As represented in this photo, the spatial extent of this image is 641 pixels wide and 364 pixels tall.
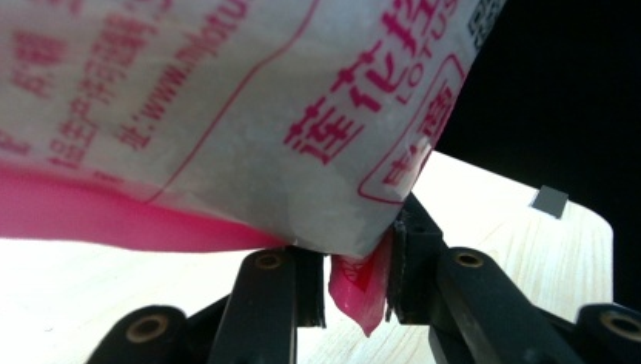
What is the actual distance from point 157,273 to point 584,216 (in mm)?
299

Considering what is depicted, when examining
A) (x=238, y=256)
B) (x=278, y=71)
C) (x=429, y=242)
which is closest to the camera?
(x=278, y=71)

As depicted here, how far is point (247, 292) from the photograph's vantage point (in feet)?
0.199

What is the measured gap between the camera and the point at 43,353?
0.131 metres

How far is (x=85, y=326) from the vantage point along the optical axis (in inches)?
5.58

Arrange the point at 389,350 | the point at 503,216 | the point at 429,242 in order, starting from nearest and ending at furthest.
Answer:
1. the point at 429,242
2. the point at 389,350
3. the point at 503,216

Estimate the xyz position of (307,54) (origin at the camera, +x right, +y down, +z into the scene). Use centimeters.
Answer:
(-0.2, -1.6, 4.3)

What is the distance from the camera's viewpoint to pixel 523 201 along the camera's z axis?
10.39 inches

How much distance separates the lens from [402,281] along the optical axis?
7.4 cm

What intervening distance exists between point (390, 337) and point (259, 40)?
0.148 meters

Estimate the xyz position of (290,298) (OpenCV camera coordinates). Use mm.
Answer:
(-5, 21, 60)

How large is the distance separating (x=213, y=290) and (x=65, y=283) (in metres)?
0.070

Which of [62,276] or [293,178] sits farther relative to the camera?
[62,276]

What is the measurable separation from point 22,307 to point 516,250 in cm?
26.6

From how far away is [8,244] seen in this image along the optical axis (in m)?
0.176

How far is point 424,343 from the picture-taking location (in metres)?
0.151

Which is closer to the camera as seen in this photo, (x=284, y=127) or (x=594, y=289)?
(x=284, y=127)

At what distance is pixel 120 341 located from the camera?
0.053 metres

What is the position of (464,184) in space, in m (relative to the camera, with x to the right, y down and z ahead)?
(0.120, 0.002, 0.278)

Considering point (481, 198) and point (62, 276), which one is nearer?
point (62, 276)

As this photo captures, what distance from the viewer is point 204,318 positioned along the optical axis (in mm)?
63

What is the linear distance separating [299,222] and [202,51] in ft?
0.112

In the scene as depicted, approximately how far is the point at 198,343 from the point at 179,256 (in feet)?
0.428
